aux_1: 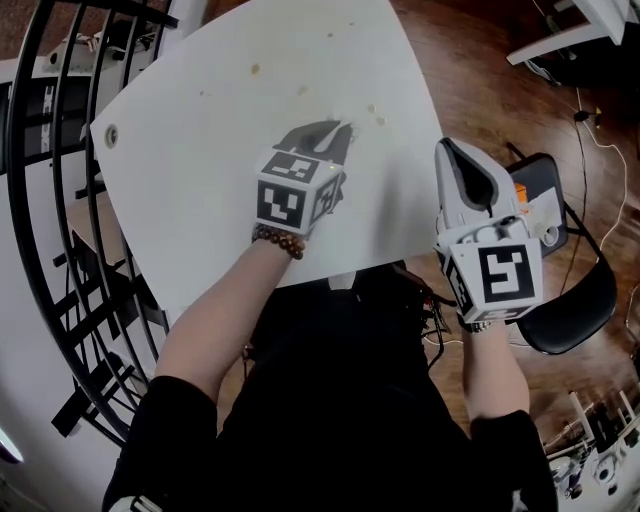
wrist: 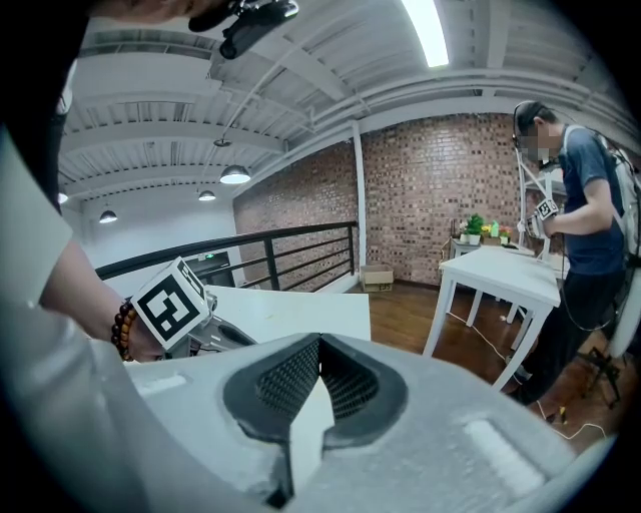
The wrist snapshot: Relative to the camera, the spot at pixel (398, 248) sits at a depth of 2.04 m.
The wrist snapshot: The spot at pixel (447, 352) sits 0.90 m from the camera.
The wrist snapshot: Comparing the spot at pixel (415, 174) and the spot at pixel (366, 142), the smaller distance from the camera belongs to the spot at pixel (415, 174).
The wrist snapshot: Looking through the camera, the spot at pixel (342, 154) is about 2.16 m away.
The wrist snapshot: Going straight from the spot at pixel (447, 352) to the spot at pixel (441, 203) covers 1.64 m.
